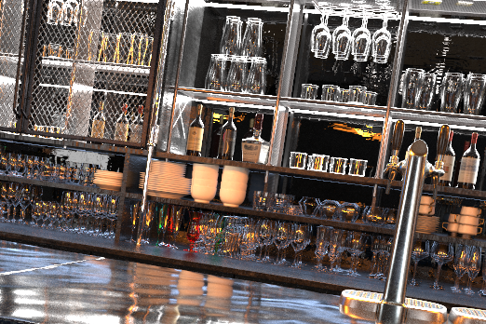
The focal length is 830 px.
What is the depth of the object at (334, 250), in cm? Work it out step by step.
Endpoints: (338, 228), (330, 271)
Real size: about 22.2 cm
Size in pixels = sqrt((338 - 330)^2 + (271 - 228)^2) = 44 px
Distance from the camera = focal length * real size / size in pixels = 830 * 22.2 / 44 = 418.8 cm
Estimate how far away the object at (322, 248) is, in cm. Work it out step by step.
Endpoints: (327, 226), (316, 270)
Real size: about 23.8 cm
Size in pixels = sqrt((327 - 316)^2 + (270 - 226)^2) = 45 px
Distance from the camera = focal length * real size / size in pixels = 830 * 23.8 / 45 = 439.0 cm
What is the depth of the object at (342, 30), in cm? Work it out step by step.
Endpoints: (344, 9), (344, 60)
Real size: about 26.3 cm
Size in pixels = 60 - 9 = 51 px
Distance from the camera = focal length * real size / size in pixels = 830 * 26.3 / 51 = 428.0 cm
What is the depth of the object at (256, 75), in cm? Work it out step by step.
Endpoints: (257, 56), (255, 94)
Real size: about 20.6 cm
Size in pixels = sqrt((257 - 255)^2 + (94 - 56)^2) = 38 px
Distance from the camera = focal length * real size / size in pixels = 830 * 20.6 / 38 = 449.9 cm
